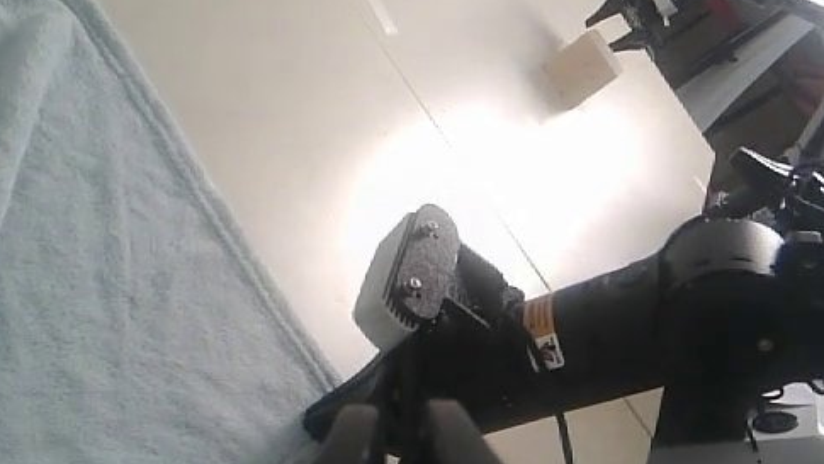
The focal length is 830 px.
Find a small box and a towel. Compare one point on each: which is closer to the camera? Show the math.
Small box: pixel (578, 70), depth ≈ 119.4 cm
Towel: pixel (12, 335), depth ≈ 35.9 cm
Depths: 35.9 < 119.4
Answer: towel
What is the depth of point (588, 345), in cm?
35.5
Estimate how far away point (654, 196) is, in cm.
127.7
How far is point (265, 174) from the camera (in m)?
0.561
